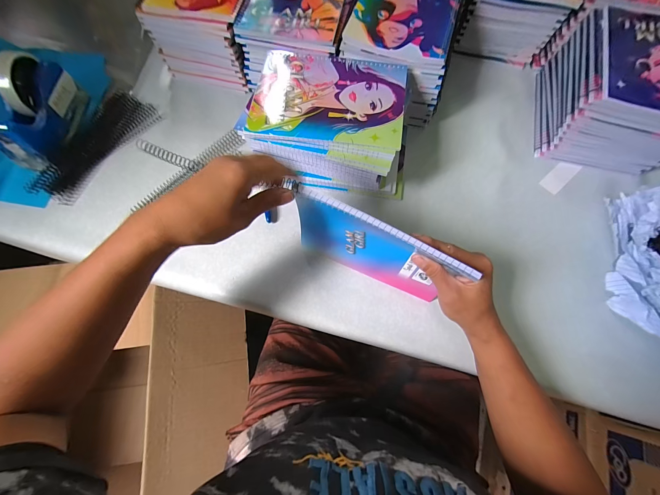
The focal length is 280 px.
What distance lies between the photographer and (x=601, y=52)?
389 mm

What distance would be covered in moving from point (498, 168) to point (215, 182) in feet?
1.476

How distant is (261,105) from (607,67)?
0.463m

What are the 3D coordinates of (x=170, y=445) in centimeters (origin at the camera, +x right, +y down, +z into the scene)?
(-25.7, 32.0, 44.9)

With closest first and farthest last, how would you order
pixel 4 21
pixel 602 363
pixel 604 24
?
pixel 602 363, pixel 604 24, pixel 4 21

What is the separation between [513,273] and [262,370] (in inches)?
17.21

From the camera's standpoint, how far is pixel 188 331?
0.524 metres

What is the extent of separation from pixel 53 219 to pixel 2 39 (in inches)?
13.92

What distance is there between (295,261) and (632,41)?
56.5cm

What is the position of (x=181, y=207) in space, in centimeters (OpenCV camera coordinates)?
(-11.4, -3.1, 21.4)

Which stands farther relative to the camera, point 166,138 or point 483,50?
point 483,50

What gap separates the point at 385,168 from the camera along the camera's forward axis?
35.3cm

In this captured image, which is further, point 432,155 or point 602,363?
point 432,155

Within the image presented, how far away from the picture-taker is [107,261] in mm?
209

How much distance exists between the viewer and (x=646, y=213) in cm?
38.1

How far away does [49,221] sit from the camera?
0.427 metres

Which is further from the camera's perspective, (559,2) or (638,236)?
(559,2)

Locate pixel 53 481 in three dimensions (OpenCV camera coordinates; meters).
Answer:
(-0.167, 0.141, 0.168)

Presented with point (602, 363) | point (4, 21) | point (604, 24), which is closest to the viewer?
point (602, 363)

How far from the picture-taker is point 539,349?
0.361m

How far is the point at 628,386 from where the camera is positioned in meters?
0.348

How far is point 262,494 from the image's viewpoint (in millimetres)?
199

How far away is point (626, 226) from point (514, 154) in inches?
7.17
